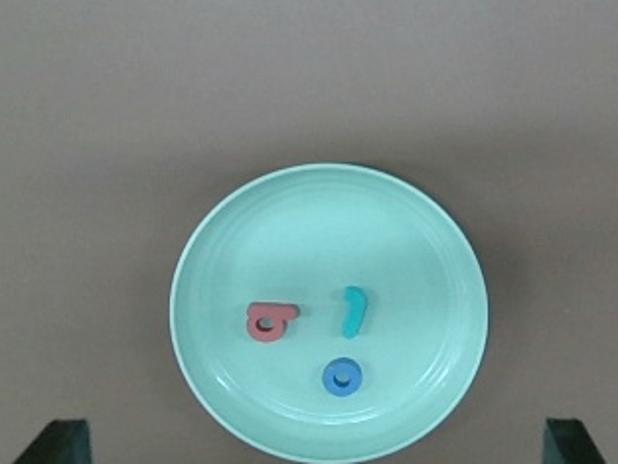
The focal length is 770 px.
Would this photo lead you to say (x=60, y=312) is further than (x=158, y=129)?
Yes

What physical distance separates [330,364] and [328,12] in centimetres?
22.6

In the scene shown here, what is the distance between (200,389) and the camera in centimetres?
50.4

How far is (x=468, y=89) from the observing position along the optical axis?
0.464 meters

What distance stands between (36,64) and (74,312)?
0.163 metres

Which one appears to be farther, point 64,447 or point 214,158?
point 214,158

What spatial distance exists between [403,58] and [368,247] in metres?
0.122

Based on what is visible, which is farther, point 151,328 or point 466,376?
point 151,328

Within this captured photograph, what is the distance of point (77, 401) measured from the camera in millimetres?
540

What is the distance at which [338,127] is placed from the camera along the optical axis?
0.476 m

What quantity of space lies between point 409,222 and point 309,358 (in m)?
0.113

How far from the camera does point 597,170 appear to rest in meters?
0.470

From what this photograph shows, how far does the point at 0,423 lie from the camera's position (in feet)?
1.799

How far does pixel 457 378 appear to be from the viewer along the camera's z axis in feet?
1.615

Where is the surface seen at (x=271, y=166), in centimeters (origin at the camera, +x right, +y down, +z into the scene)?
(-2.3, -4.2, 48.7)

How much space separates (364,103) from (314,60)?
0.041 metres

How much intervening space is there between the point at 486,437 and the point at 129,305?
25.4 centimetres

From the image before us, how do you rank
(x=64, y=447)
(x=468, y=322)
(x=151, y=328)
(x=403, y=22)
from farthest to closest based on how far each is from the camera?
(x=151, y=328) > (x=468, y=322) > (x=403, y=22) > (x=64, y=447)

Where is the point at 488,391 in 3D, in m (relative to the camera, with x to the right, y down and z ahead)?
(0.120, 0.106, 0.516)

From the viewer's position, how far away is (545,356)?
1.661 ft

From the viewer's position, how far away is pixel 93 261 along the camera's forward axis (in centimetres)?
51.2

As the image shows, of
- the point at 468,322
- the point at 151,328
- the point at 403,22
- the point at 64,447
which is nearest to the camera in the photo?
the point at 64,447

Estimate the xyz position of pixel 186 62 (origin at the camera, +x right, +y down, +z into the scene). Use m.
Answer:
(-0.075, -0.105, 0.472)
